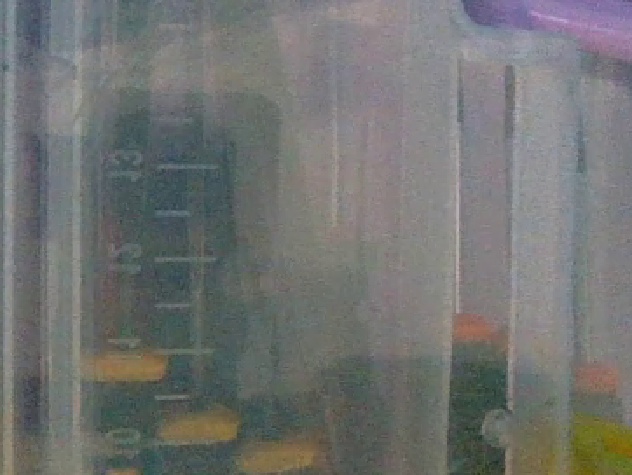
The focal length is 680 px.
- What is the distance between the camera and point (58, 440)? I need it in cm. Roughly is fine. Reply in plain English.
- The z-distance from the camera to point (58, 440) is 6 cm.
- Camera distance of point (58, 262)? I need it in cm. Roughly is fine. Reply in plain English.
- From where the picture was taken, point (58, 262) is about 6 cm away.
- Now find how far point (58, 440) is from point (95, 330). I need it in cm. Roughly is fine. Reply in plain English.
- The 3D distance between point (95, 330) and point (58, 440) comes to 1 cm.
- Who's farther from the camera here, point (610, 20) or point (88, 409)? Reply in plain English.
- Of point (610, 20) and point (88, 409), the one farther from the camera is point (610, 20).
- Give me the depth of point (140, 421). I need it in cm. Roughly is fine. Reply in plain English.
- The range from the camera to point (140, 421) is 6 cm.
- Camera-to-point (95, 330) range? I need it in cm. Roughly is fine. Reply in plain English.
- The distance from the camera to point (95, 330) comes out to 6 cm.
